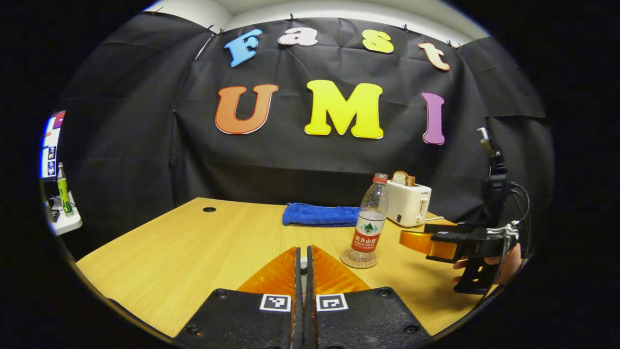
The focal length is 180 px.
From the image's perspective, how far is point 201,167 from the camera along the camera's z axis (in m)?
0.726

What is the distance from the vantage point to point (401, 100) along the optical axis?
2.165ft

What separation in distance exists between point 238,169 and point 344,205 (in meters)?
0.495

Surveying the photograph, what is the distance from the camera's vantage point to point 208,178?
73.3 centimetres

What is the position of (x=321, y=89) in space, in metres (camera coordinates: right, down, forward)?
(0.055, -0.431, 0.686)

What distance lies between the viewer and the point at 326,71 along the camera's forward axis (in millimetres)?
682

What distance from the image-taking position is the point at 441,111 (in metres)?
0.619

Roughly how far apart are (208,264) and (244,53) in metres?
1.111

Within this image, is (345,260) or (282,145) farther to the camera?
(282,145)

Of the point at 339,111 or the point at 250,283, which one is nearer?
the point at 250,283

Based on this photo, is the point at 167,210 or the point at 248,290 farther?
the point at 167,210

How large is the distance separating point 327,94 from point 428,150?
0.550 metres

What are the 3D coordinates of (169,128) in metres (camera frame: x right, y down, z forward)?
(-0.730, -0.279, 0.650)

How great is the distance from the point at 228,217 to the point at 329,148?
48.8 cm

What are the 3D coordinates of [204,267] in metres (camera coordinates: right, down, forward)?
(-0.207, 0.205, 0.245)

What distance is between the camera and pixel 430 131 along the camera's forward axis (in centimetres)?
64.0

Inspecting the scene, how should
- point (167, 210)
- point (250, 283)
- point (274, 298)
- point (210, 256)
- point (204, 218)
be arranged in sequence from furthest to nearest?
point (167, 210), point (204, 218), point (210, 256), point (250, 283), point (274, 298)

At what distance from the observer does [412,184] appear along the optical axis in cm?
55.3

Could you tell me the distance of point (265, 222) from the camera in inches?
20.75

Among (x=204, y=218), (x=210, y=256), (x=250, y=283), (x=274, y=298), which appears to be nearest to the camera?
(x=274, y=298)

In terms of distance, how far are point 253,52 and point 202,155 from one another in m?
0.716

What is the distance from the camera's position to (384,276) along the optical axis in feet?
0.876

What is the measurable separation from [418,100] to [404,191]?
20.88 inches
